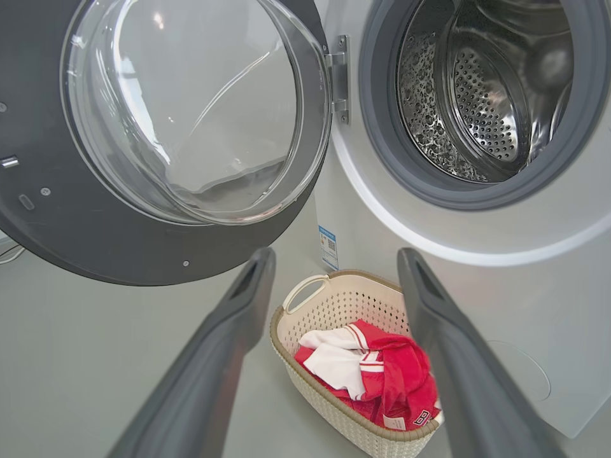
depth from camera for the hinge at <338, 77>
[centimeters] 49.2 cm
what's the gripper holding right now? nothing
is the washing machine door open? yes, it's open
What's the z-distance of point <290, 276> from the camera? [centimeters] 84.7 cm
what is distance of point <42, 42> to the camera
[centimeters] 27.1 cm
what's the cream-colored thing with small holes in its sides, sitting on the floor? it's a laundry basket.
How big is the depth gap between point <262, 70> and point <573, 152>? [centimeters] 8.3 cm
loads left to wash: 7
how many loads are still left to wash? there are 7 loads left to wash.
